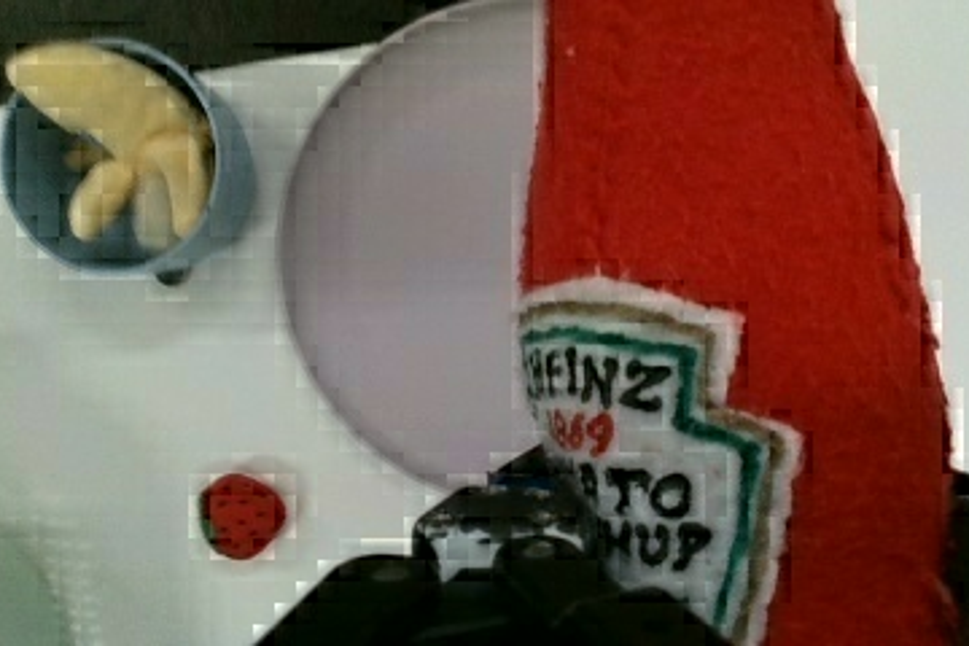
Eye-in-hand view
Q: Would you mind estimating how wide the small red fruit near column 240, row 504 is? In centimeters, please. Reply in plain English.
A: A gripper closing on the small red fruit near column 240, row 504 needs an opening of about 4.2 centimeters.
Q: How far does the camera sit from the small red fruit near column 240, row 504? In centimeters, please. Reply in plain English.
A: From the viewpoint of this photo, the small red fruit near column 240, row 504 is 43.0 centimeters away.
